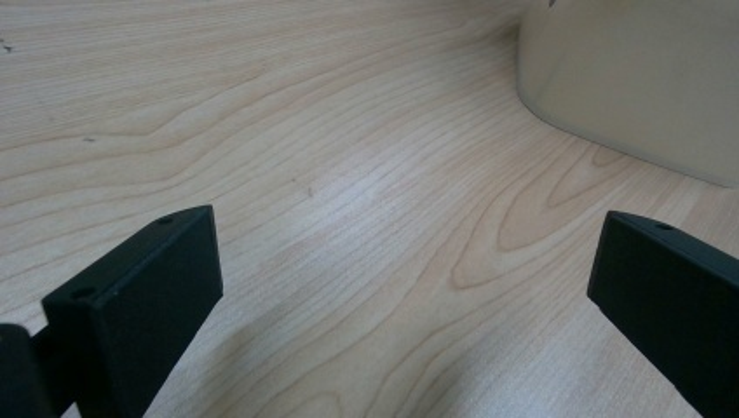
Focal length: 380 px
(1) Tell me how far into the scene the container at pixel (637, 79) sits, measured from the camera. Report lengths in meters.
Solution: 0.172 m
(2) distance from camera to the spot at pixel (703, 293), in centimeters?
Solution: 6.5 cm
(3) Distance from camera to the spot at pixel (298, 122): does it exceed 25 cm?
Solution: No
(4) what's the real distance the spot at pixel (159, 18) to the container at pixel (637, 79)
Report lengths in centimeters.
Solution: 23.5 cm
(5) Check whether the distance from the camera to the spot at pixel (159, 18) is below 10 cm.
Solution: No
